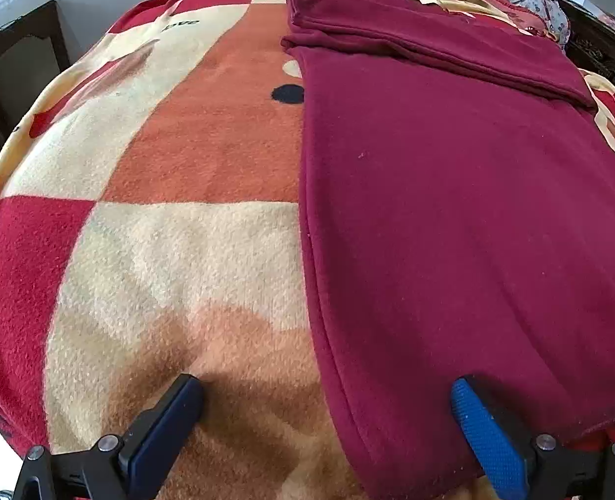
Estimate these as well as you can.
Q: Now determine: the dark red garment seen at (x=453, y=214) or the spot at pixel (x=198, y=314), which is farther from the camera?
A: the dark red garment seen at (x=453, y=214)
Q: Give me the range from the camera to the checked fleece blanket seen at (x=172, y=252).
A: 12.8 centimeters
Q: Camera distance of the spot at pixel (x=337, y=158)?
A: 15.4 centimeters
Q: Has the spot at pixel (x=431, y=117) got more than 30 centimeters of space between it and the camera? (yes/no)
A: no
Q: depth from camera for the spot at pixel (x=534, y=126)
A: 19.8 centimeters
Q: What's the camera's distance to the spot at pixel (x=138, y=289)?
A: 11.8 centimeters
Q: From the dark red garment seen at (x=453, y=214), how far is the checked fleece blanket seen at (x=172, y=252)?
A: 13.6 centimeters
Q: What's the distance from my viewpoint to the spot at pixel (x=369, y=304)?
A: 11.5 centimeters
